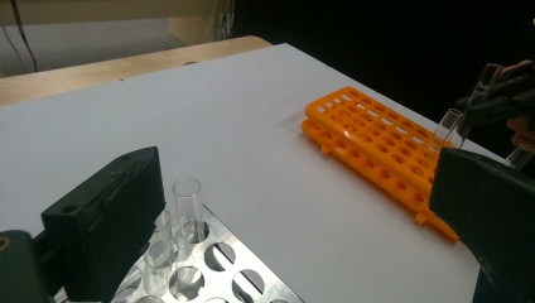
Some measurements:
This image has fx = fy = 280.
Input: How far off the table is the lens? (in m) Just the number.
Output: 0.231
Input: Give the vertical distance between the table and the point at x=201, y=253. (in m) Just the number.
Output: 0.073
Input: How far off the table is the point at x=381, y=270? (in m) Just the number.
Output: 0.000
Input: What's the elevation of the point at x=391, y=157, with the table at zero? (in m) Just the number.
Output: 0.049
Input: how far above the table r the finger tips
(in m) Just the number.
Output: 0.160
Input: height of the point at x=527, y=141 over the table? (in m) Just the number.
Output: 0.091
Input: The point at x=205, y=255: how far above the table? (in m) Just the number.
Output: 0.074
